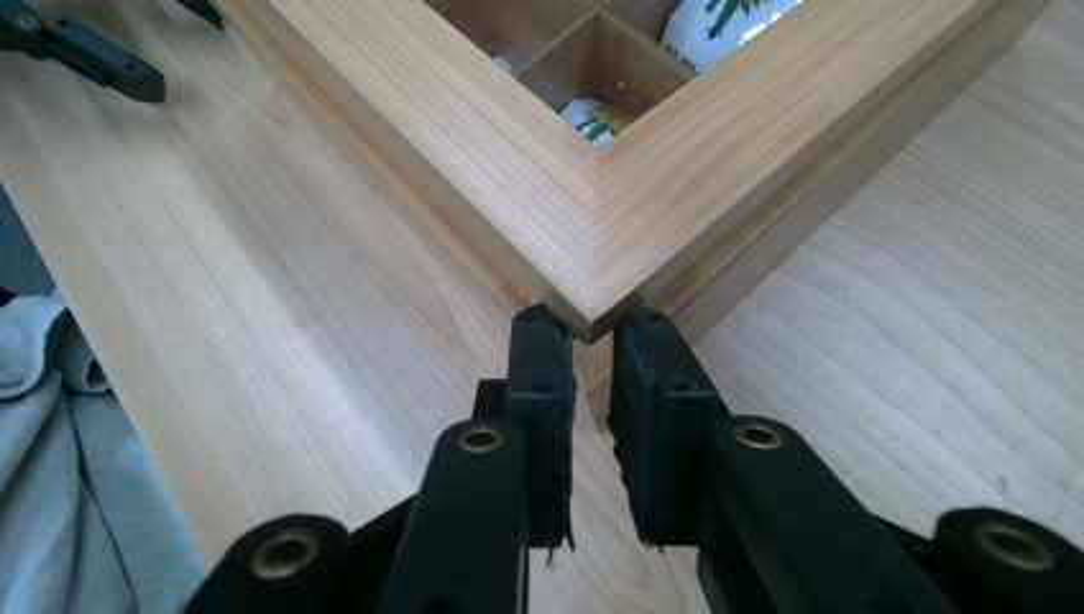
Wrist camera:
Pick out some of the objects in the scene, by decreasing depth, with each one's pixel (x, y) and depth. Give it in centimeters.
- gray cloth: [80, 369]; 25.8 cm
- gray cloth: [88, 523]; 22.0 cm

